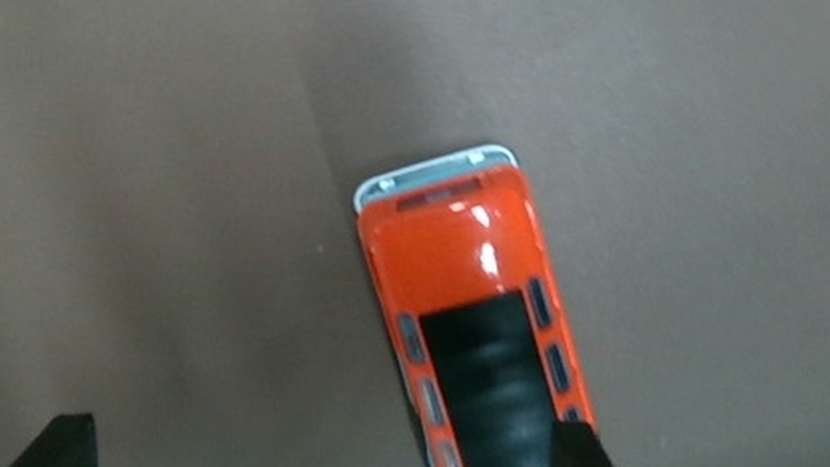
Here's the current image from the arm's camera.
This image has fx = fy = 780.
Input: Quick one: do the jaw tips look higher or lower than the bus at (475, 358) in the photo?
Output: lower
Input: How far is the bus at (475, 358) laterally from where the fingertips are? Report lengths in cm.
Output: right: 4 centimeters
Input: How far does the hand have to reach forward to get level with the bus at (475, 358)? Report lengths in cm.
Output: 7 centimeters
